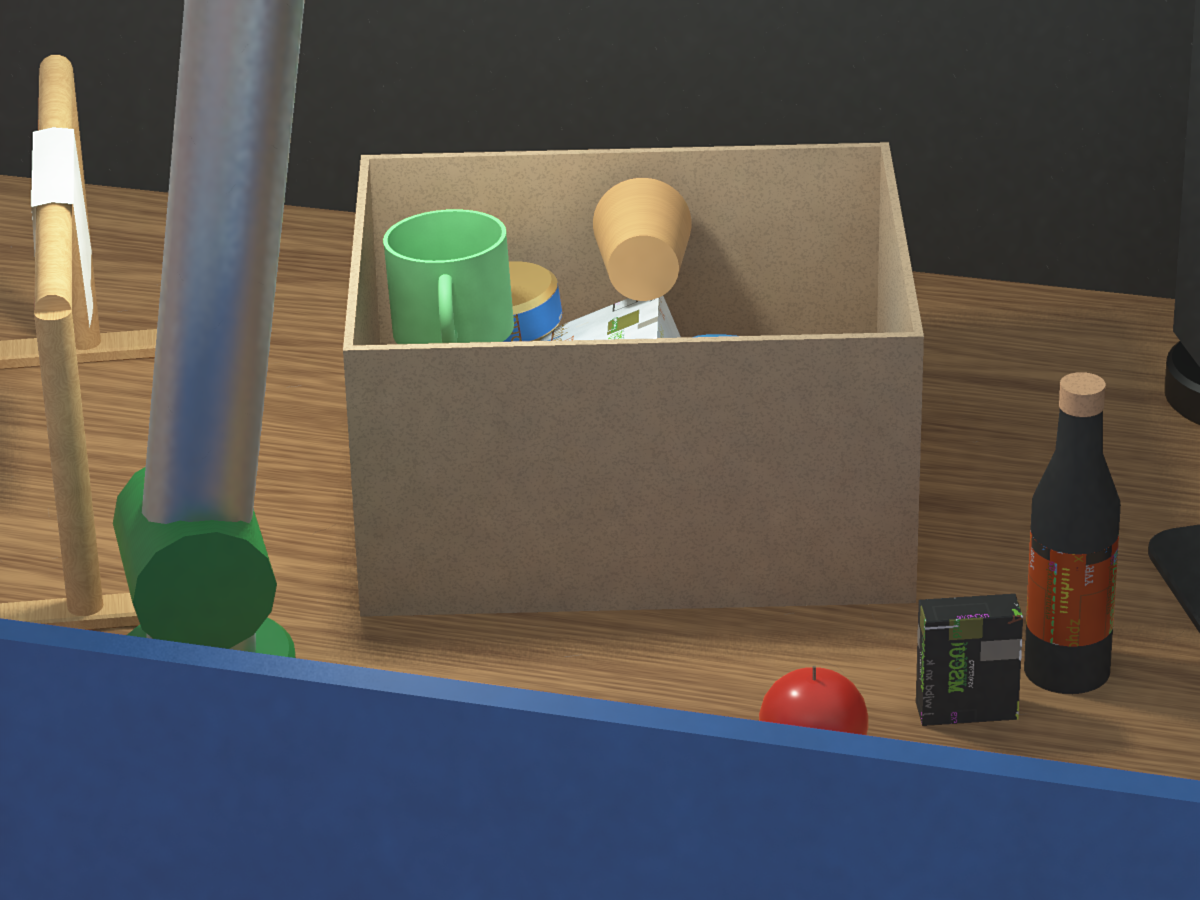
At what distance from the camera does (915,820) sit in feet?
6.681

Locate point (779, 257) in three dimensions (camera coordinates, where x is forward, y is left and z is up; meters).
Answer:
(2.843, -0.138, 0.148)

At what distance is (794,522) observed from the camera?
2620 mm

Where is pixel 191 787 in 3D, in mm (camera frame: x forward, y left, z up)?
(2160, 239, -197)

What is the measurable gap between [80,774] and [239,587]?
32.2cm

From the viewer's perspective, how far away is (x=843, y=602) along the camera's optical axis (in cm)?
265.6

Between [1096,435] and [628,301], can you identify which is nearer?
[1096,435]

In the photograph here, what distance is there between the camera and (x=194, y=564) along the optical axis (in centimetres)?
245.9

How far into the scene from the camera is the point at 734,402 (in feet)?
8.428

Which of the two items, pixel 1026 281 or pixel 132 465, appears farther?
pixel 1026 281

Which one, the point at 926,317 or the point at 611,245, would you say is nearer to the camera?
the point at 611,245

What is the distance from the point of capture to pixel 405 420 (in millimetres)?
2573

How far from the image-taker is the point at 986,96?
9.798 feet

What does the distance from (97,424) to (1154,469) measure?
821 mm

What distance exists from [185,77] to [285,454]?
1.896 feet

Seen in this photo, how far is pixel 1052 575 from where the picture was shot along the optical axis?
98.87 inches

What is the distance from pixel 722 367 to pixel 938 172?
54.3 centimetres
